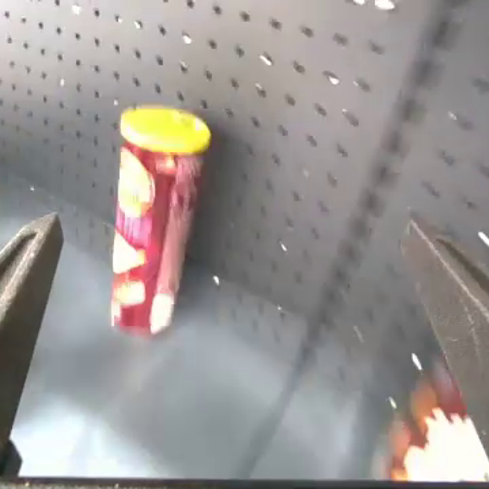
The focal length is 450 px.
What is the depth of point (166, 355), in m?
0.432
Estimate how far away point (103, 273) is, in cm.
52.1
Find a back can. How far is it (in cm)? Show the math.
Pixel: (156, 218)
Endpoints: (115, 217), (190, 222)
Apparent size = √((190 - 115)² + (222 - 217)²) = 75 px
Actual size ≈ 6.1 cm
Depth = focal length × actual size / apparent size = 450 × 6.1 / 75 = 36.6 cm
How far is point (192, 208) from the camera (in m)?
0.370
